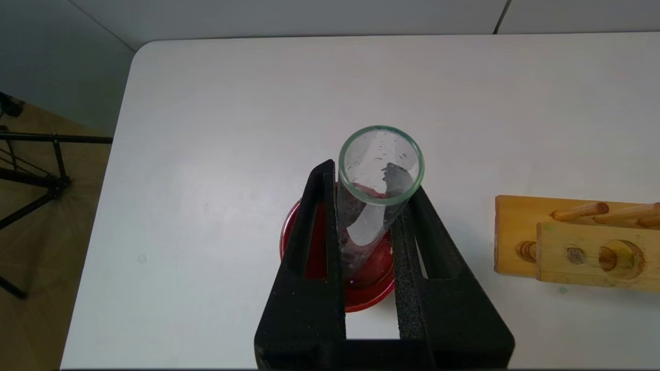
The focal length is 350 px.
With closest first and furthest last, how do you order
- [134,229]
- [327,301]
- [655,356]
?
[327,301]
[655,356]
[134,229]

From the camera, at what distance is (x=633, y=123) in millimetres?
292

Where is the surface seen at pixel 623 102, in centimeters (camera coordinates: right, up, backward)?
(25.7, 7.2, -29.7)

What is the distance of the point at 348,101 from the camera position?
34.3 centimetres

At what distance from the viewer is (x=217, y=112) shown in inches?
14.44

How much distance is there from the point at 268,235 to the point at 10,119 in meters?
1.744

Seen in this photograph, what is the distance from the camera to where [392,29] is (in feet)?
1.116

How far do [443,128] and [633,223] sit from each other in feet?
0.514

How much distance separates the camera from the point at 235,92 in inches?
14.51

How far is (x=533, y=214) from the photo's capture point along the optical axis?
0.915 feet

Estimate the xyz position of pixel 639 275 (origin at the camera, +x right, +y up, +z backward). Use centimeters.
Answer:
(17.5, -5.1, -19.2)

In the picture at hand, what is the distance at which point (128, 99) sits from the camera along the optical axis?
0.390 meters

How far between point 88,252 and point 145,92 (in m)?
0.183

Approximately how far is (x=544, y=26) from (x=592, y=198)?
0.160 metres

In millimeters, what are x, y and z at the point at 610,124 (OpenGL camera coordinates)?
(244, 53, -295)

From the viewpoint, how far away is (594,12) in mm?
288

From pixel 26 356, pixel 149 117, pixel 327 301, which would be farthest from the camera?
pixel 26 356

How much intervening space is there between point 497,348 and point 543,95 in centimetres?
31.5

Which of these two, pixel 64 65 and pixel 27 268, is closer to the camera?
pixel 64 65

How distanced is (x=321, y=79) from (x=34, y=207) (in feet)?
4.423

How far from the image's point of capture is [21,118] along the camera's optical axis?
1441mm

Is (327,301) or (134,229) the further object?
(134,229)

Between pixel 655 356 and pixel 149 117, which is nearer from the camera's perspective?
pixel 655 356
